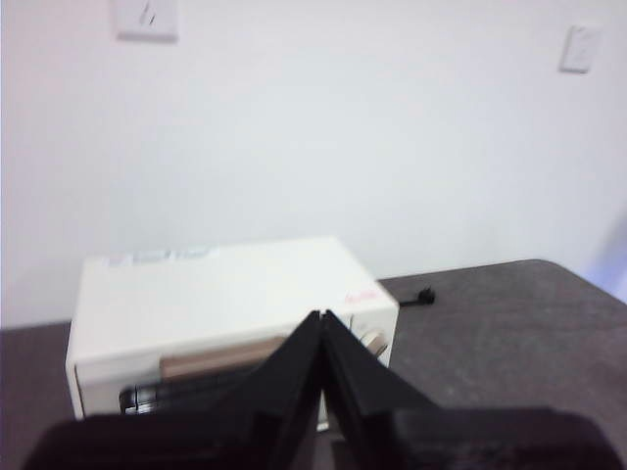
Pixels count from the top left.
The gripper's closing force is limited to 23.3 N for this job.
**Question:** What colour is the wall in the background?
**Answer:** White

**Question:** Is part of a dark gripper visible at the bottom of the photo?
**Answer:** Yes, it is

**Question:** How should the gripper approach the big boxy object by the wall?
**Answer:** Approach it slowly and avoid bumping its edges or the items at its front.

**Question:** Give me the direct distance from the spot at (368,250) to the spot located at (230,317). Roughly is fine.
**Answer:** My estimate is 0.54 m.

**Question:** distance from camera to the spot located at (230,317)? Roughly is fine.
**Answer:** The spot located at (230,317) sits about 0.49 m away.

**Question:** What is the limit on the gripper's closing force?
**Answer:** The closing force is limited to 23.3 N.

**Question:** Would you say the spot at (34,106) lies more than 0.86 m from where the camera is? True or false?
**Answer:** false

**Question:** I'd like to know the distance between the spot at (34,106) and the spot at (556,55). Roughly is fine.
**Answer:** I'd say 0.97 m.

